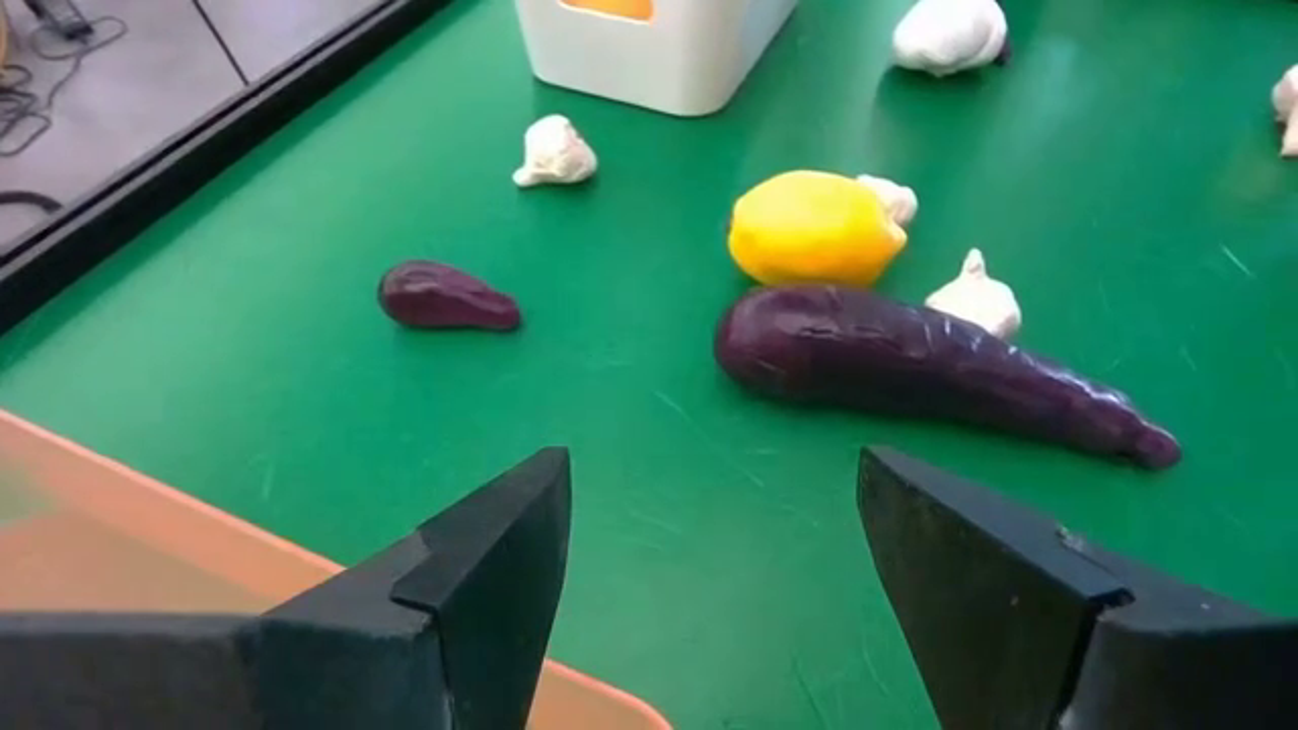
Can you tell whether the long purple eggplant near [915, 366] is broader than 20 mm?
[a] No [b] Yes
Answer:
[b]
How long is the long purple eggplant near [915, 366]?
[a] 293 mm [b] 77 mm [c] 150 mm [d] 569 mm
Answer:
[c]
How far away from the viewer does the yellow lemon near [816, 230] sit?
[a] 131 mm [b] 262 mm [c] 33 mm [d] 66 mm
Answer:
[b]
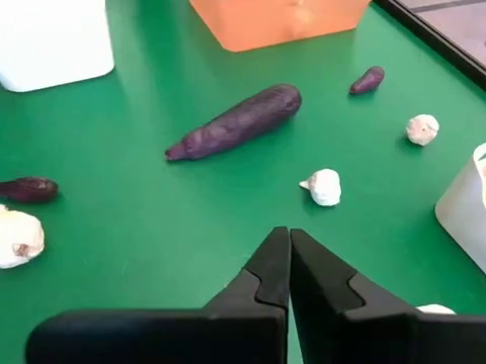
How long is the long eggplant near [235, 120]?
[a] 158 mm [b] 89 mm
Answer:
[a]
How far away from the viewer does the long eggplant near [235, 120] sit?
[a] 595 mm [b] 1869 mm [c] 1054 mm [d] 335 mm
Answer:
[d]
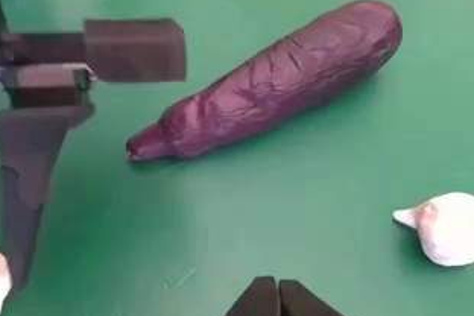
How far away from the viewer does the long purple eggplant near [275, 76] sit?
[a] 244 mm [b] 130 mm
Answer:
[a]
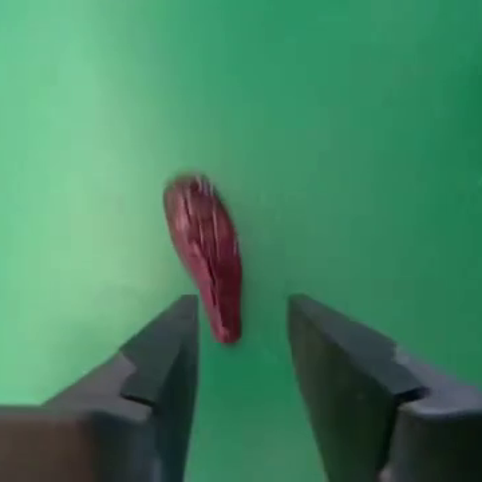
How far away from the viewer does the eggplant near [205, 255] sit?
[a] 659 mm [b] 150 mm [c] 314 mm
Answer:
[b]
